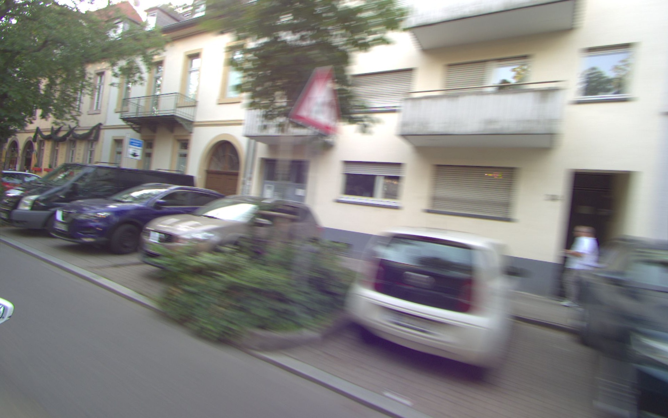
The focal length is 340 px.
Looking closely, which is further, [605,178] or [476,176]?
[605,178]

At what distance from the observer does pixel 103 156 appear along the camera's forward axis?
19097 millimetres

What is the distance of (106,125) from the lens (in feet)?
62.8

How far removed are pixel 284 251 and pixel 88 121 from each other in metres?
21.2

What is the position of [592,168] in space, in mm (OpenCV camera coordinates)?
(5802, -1073, 7745)

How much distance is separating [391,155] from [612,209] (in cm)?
630

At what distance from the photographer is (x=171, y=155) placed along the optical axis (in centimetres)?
1596

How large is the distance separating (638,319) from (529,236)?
238 inches

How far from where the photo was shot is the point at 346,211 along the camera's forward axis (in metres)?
11.0

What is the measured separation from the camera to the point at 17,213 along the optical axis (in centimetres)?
810

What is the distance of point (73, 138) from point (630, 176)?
25964mm

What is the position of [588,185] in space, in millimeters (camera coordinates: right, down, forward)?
(7442, -938, 10105)

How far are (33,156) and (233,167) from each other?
65.9 feet

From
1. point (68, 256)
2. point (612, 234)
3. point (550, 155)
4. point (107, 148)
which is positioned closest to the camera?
point (68, 256)

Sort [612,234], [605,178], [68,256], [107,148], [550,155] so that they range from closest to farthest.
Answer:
[68,256]
[550,155]
[612,234]
[605,178]
[107,148]

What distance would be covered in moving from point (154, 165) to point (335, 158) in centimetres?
1020

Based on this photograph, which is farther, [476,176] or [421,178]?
[421,178]

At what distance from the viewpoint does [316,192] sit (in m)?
11.6

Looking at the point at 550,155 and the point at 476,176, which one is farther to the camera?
the point at 476,176

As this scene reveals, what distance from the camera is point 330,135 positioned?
442 cm

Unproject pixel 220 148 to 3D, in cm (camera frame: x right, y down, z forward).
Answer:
(-528, -308, 1575)

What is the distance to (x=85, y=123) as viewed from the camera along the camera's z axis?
20447mm

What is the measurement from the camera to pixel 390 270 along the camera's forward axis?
369 cm
